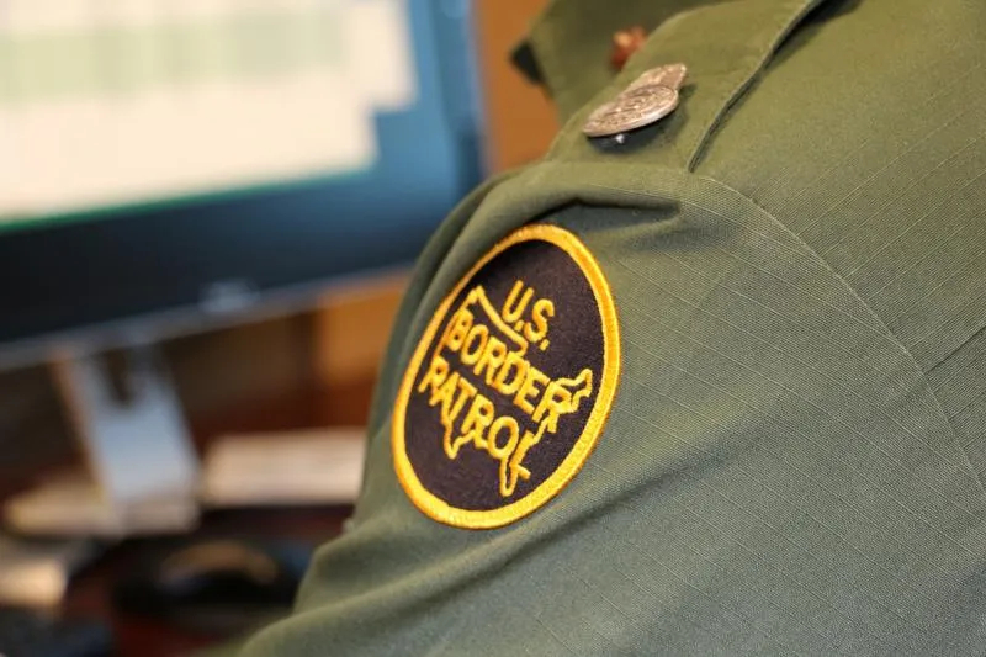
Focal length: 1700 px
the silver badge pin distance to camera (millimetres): 542
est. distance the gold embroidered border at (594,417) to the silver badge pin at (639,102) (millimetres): 106
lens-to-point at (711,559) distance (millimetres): 486
